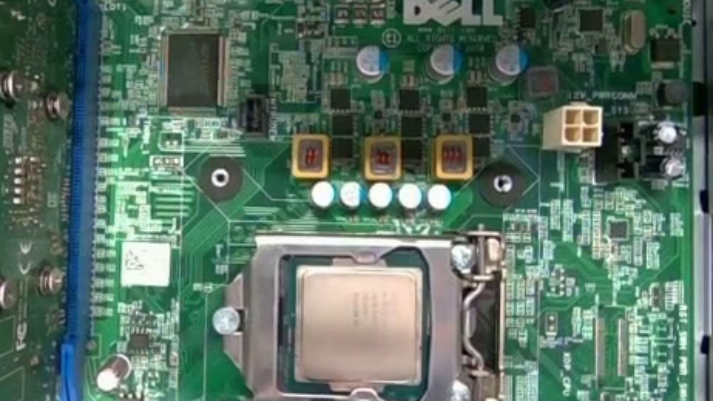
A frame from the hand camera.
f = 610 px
The white label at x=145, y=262 remains still. In the picture, must the green motherboard at x=232, y=43 travel down or up to get to it?
Down
Must the white label go left or right to be in the horizontal centre of the picture?
Right
Is the white label more than 3 cm in width?
No
